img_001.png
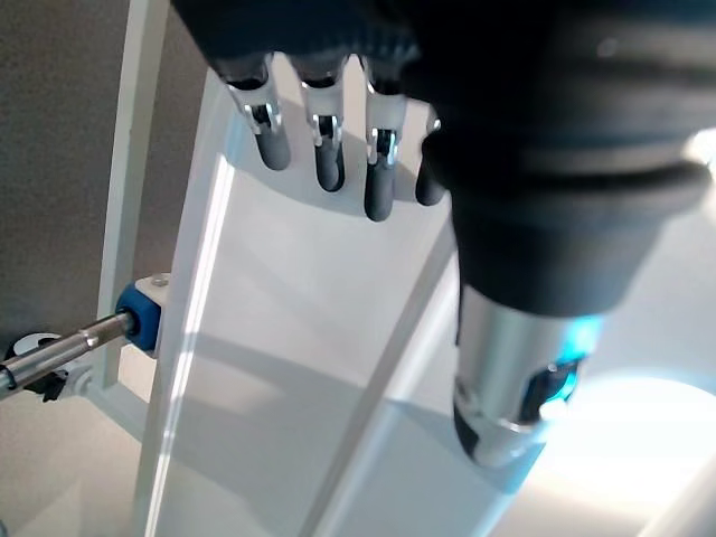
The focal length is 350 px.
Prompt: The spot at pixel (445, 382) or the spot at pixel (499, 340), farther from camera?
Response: The spot at pixel (445, 382)

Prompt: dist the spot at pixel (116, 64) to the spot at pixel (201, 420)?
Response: 49.8 cm

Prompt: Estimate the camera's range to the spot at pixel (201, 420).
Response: 24.2 cm

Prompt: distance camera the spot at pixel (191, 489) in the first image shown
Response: 25.9 cm

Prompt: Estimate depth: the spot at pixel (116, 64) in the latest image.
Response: 46.3 cm

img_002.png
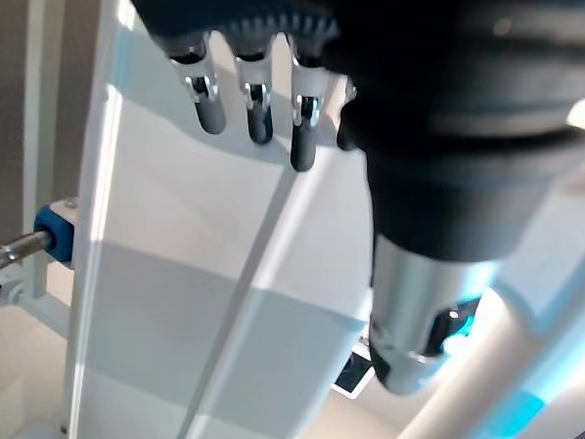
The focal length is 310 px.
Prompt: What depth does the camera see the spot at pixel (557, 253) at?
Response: 13.8 cm

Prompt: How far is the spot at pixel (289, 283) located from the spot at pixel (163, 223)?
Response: 9.9 cm

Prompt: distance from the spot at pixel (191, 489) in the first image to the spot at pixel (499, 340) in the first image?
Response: 28.3 cm

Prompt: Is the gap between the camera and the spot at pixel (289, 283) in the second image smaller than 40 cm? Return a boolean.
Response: True

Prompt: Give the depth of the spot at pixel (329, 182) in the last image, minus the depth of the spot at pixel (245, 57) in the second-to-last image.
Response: 9.0 cm

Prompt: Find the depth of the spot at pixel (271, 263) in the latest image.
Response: 19.2 cm

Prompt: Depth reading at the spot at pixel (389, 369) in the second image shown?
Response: 8.6 cm

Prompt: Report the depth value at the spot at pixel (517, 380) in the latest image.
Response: 15.1 cm

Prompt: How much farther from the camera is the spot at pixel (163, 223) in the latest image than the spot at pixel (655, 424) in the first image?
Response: 6.6 cm

